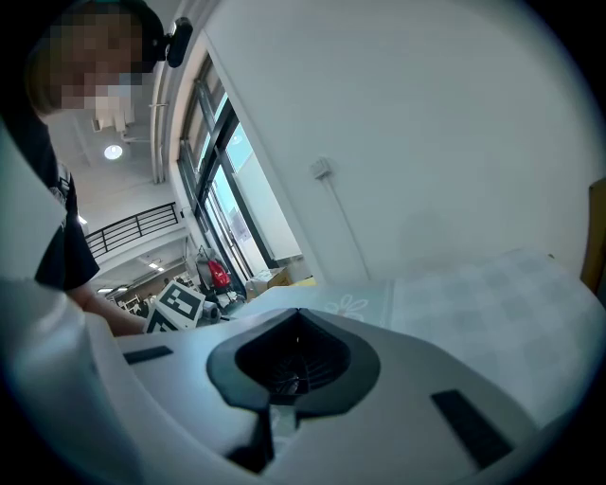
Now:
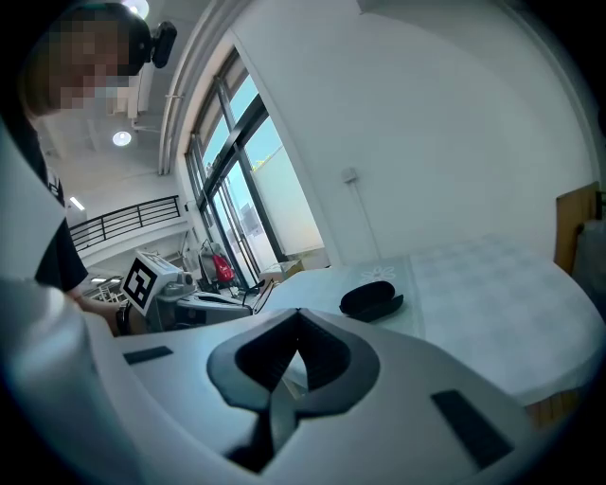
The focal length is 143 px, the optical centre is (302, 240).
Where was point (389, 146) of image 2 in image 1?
[367, 124]
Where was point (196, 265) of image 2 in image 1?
[195, 271]
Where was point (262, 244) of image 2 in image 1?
[252, 249]
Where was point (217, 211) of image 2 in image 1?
[209, 216]
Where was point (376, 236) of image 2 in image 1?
[359, 243]
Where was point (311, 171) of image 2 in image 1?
[279, 169]
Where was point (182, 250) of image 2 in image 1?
[185, 255]
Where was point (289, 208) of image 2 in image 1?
[272, 211]
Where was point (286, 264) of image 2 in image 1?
[272, 272]
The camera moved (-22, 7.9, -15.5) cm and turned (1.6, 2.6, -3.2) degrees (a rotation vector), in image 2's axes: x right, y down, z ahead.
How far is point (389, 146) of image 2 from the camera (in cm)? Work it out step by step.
In image 1: (367, 124)
Lens distortion: too large to triangulate
Depth: about 65.1 cm
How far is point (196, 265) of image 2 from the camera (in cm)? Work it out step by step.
In image 1: (195, 271)
Lens distortion: too large to triangulate
Depth: about 347.9 cm
